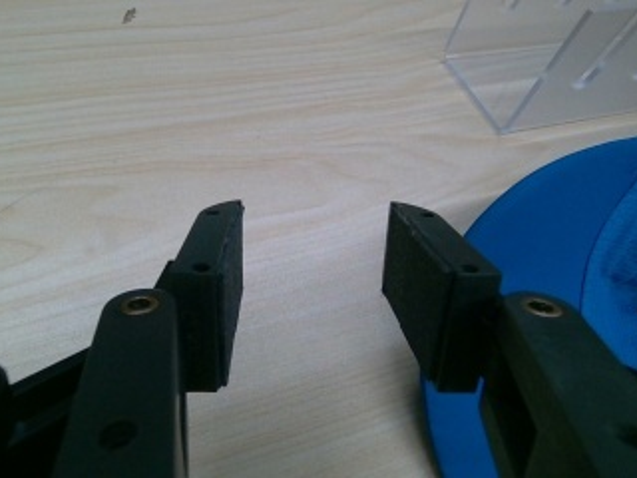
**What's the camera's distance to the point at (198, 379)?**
83 mm

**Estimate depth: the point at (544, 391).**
59 mm

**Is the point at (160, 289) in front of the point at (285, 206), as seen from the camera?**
yes

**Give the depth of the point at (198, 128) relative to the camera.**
198 mm

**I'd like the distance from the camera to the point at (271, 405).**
139 mm

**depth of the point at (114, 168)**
178 mm

